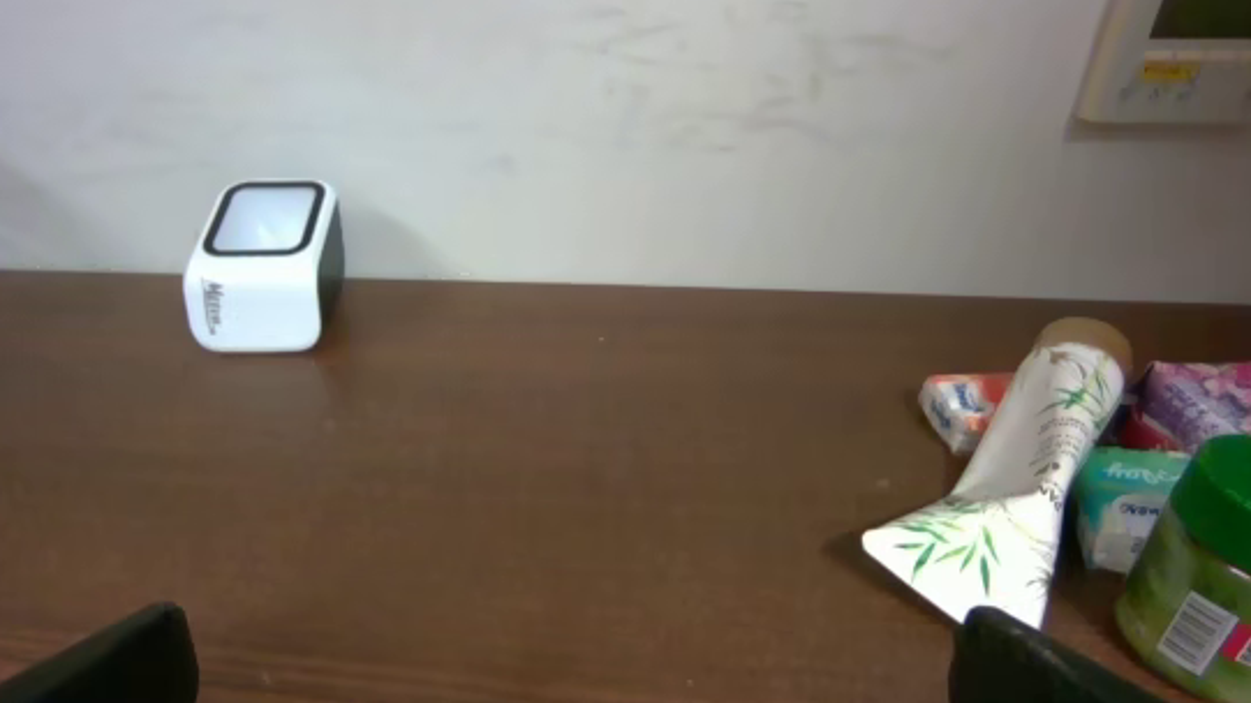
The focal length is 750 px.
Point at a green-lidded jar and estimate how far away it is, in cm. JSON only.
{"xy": [1224, 572], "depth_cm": 26.1}
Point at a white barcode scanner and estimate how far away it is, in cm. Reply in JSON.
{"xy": [264, 269], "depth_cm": 50.4}
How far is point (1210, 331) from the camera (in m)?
0.570
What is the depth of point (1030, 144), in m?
0.564
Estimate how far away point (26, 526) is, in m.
0.368
